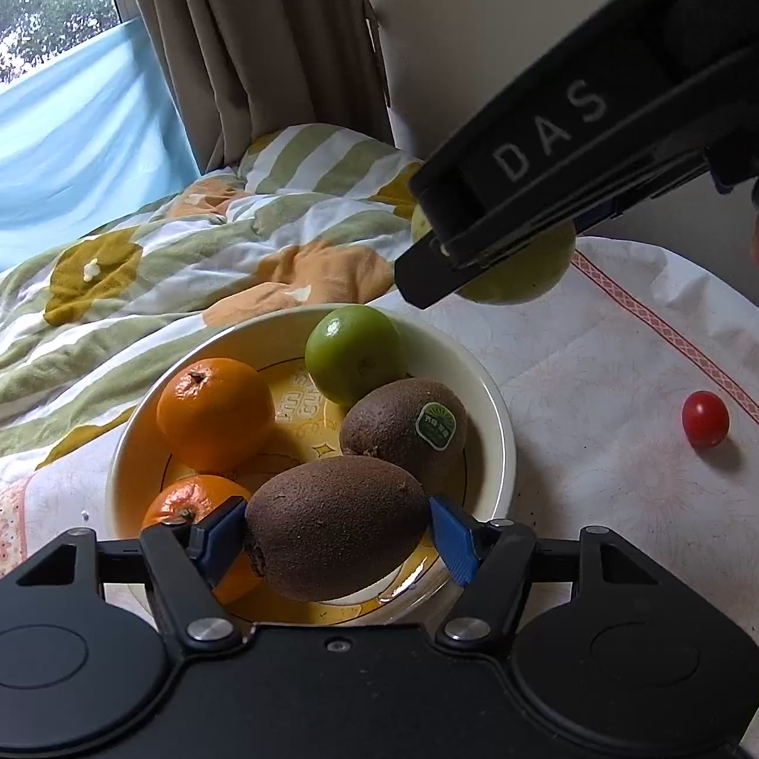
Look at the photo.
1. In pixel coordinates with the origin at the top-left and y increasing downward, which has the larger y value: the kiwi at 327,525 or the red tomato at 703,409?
The kiwi
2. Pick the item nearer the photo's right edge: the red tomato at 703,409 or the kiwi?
The red tomato
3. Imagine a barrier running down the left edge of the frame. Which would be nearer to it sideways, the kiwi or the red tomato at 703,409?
The kiwi
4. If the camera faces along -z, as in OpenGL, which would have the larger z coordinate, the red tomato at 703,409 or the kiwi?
The kiwi
